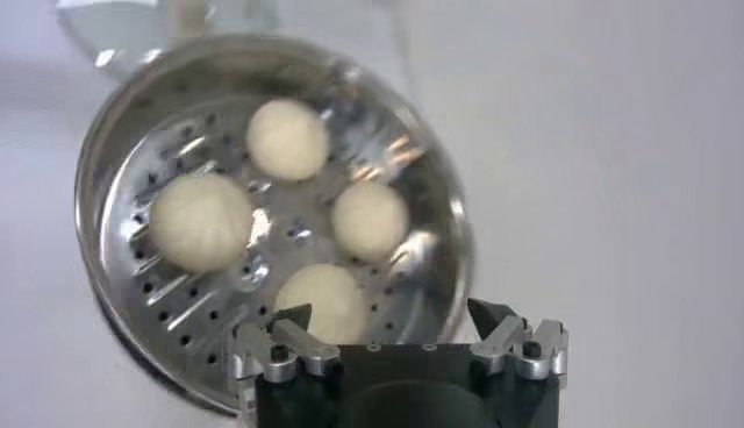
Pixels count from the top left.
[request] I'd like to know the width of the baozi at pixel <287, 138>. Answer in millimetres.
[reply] 75 mm
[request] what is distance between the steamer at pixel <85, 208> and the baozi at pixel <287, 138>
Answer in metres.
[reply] 0.161 m
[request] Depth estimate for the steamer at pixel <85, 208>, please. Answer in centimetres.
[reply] 21.3 cm
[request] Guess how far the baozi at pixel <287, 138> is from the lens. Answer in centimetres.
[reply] 33.2 cm
